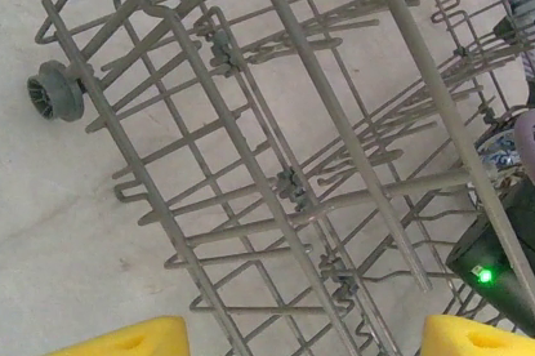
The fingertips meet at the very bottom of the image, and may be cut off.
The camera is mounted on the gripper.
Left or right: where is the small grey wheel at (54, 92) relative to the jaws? left
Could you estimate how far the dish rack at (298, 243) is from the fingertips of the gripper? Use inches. 4.1 in
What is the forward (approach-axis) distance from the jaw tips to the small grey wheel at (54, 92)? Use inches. 7.6 in
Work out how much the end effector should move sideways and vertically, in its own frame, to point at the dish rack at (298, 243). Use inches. 0.1 in to the left / 1.8 in down
